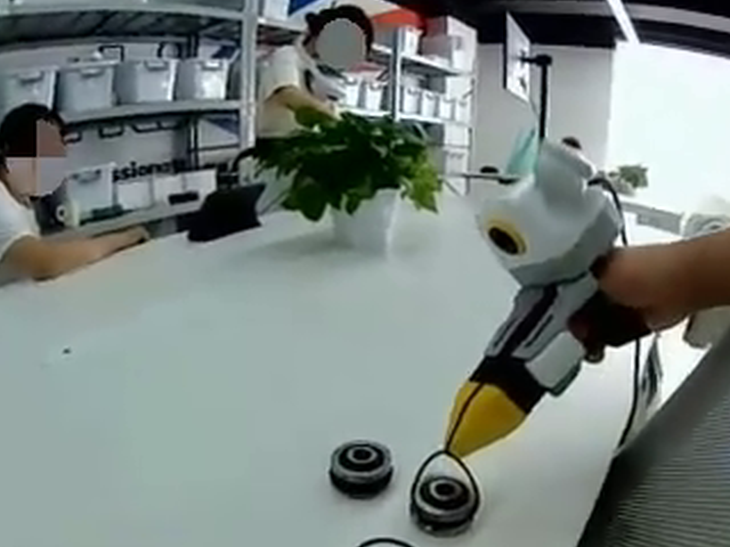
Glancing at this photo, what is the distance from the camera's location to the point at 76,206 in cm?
209.1

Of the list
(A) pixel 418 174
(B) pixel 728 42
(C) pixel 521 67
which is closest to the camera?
(A) pixel 418 174

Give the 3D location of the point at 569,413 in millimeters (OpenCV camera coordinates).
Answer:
(180, 120, 387)

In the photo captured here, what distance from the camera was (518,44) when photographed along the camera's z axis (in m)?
2.043

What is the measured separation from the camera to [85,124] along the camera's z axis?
223.9cm

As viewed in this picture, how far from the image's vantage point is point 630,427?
379 mm

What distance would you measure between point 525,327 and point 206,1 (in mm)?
3315

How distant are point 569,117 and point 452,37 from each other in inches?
74.30

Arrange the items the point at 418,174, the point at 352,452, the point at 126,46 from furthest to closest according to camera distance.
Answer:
1. the point at 126,46
2. the point at 418,174
3. the point at 352,452

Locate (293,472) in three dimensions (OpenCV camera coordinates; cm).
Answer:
(-5.3, 13.7, 31.6)

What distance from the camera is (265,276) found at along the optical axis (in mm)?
819

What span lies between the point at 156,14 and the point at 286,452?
2.676m

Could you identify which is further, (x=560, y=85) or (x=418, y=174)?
(x=560, y=85)

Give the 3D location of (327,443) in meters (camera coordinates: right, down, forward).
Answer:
(-0.031, 0.128, 0.352)

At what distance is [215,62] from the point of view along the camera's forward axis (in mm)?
2394

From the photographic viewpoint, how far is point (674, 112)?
4529 millimetres

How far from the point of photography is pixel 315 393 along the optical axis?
43.0 centimetres

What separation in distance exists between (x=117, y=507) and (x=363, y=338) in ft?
1.098

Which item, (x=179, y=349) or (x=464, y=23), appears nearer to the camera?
(x=179, y=349)

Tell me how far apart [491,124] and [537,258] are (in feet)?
19.333

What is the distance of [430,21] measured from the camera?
4.720 meters

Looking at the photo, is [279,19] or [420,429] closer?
[420,429]

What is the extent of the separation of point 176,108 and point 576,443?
2.443 metres
